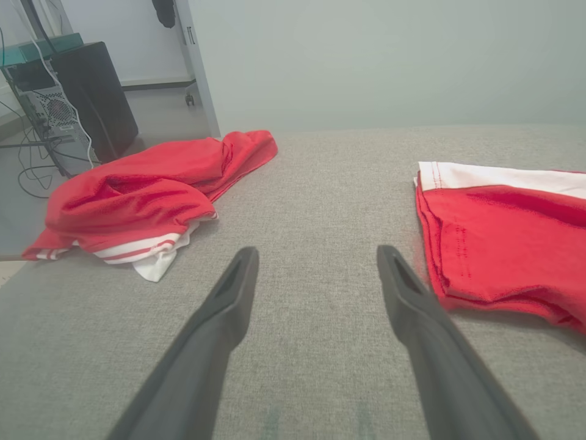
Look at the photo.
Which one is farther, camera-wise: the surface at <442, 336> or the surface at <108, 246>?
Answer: The surface at <108, 246>.
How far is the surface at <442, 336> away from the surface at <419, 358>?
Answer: 0.8cm.
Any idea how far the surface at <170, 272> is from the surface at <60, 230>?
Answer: 9.5cm.
